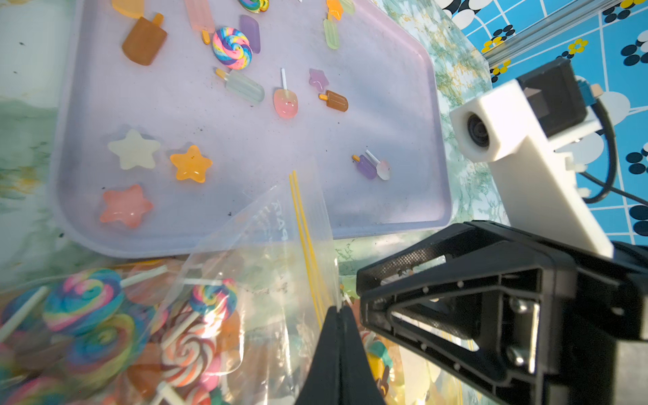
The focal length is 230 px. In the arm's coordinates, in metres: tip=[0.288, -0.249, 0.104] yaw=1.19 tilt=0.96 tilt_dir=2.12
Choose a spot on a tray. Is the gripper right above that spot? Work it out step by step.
Tray: pixel (169, 99)
Going straight down, the gripper lands at: (256, 292)
Offset right in the image ≈ -0.066 m
Offset up in the image ≈ 0.116 m
Image right, in the arm's axes = (cos(yaw), sin(yaw)) = (cos(1.19), sin(1.19)) = (0.372, 0.928)
Image up, in the arm's axes = (-sin(yaw), cos(yaw)) = (-0.928, 0.372)
Move = offset right × image right + offset up × image up = -0.066 × (0.372, 0.928) + 0.116 × (-0.928, 0.372) = (-0.132, -0.018) m
Goal = tip + move = (0.288, -0.249) + (-0.132, -0.018) = (0.156, -0.267) m
Length of the move = √((-0.132)² + (-0.018)²) = 0.133 m
Lined up (within 0.02 m)? 0.133 ≥ 0.02, so no
